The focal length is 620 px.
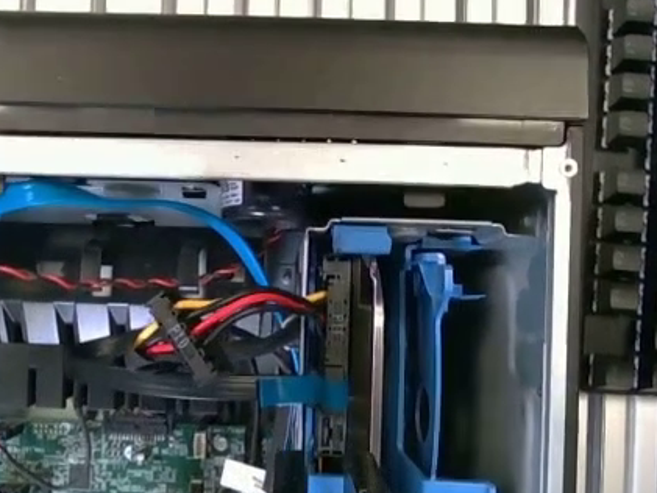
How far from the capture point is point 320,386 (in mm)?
185

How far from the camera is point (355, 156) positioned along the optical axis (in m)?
0.170

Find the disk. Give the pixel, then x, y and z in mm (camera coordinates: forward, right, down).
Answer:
(372,390), at (184, 13, 44)

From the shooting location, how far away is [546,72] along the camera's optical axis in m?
0.177

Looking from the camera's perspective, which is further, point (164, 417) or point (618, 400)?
point (618, 400)

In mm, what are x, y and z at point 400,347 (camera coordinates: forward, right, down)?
(220, 25, 36)

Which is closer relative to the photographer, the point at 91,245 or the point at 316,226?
the point at 316,226

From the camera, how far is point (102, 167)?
16.5 cm

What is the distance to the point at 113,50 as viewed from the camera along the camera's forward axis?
16.8 centimetres

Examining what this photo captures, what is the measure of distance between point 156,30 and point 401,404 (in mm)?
146

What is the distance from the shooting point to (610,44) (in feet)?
1.117

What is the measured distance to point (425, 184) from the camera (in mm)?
173

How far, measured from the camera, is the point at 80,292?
0.740ft

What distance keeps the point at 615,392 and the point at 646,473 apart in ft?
0.197

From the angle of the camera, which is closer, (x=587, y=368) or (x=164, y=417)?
(x=164, y=417)

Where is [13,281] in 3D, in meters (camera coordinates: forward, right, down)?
(0.226, -0.121, 0.013)

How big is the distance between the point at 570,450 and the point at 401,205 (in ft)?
0.278

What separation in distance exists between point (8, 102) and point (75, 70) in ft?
0.066
